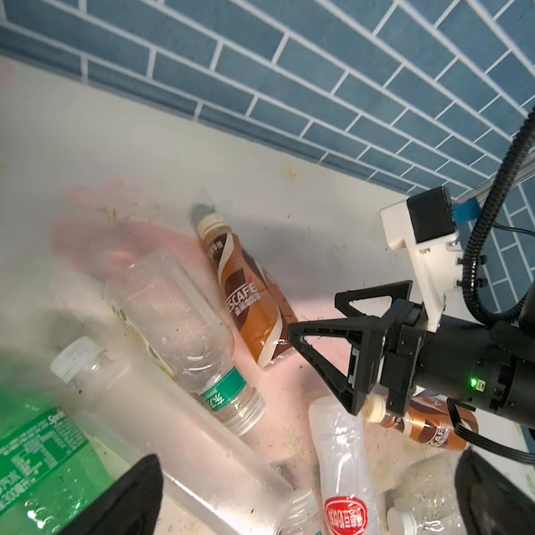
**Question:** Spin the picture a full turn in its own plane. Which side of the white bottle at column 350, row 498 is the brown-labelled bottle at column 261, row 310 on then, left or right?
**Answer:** Left.

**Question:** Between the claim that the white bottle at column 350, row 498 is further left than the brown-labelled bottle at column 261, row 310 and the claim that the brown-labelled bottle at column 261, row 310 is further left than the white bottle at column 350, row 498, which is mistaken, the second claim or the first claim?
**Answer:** The first claim.

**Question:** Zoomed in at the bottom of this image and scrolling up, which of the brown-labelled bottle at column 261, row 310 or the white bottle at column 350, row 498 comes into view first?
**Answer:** The white bottle.

